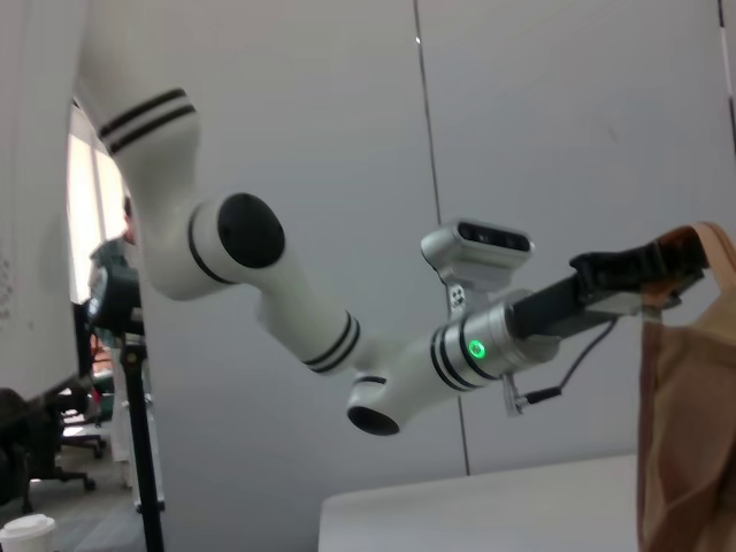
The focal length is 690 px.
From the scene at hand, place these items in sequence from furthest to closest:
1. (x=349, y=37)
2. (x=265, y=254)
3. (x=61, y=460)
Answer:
(x=61, y=460)
(x=349, y=37)
(x=265, y=254)

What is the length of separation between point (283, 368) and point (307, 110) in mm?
330

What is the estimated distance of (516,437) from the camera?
0.897m

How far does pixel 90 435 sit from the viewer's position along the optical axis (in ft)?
16.620

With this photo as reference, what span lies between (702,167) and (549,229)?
21.2 centimetres

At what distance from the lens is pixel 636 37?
90.2 centimetres

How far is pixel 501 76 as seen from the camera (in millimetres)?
896

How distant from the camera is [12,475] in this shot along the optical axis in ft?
10.501

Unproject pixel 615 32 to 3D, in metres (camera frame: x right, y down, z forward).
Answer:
(0.308, -0.314, 0.901)

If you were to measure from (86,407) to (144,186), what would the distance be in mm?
5091

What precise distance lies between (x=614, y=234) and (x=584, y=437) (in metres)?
0.265

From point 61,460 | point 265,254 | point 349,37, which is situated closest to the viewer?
point 265,254

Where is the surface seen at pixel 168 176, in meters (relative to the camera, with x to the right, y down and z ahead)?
(-0.142, -0.070, 0.480)

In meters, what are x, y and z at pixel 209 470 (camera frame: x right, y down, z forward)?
(-0.211, 0.245, 0.890)

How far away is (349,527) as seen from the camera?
74.5 centimetres

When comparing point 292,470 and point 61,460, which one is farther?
point 61,460

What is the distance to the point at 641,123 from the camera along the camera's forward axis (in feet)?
2.959

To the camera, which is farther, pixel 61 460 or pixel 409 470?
pixel 61 460

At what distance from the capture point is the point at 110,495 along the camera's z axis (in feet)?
12.709

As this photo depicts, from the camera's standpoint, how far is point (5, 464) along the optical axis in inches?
123.48

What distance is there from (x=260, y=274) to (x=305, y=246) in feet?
1.298

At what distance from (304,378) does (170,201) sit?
44.8cm

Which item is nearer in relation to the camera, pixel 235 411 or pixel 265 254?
pixel 265 254
